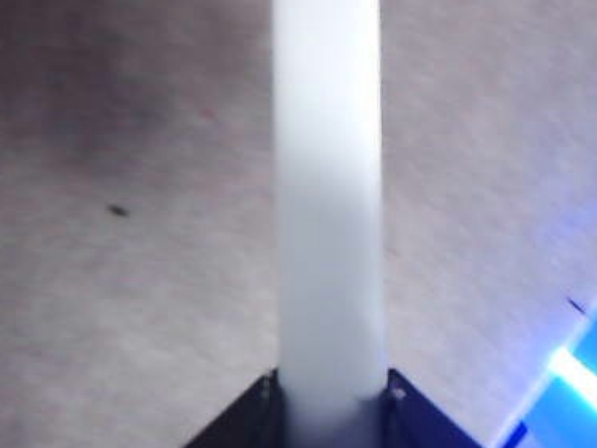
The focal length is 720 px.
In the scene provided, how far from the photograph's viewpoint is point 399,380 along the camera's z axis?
0.123 metres

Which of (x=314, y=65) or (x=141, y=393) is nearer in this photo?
(x=314, y=65)

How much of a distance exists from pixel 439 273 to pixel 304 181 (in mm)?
140

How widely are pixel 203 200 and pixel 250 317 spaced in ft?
0.139

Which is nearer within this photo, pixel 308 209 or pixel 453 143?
pixel 308 209

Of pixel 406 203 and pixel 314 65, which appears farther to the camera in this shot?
pixel 406 203

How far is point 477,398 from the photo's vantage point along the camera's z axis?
0.250 meters

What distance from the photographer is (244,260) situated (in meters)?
0.240

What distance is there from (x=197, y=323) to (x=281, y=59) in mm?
143

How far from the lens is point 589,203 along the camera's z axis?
24.5 cm

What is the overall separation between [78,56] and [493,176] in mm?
140

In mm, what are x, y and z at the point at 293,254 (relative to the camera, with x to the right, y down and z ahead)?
(-1, 5, 115)

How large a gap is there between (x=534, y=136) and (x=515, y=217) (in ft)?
0.092

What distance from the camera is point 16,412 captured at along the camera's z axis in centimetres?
24.2

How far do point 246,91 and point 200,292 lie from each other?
68mm

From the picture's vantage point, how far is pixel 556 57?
23.9 centimetres

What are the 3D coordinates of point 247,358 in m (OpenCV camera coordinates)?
(-0.017, 0.046, 0.244)

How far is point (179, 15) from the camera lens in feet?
0.755

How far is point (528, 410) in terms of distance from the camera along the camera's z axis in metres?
0.256

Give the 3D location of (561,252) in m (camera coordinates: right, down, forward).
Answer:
(0.091, 0.010, 0.246)

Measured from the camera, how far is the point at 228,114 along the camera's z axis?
0.235 meters
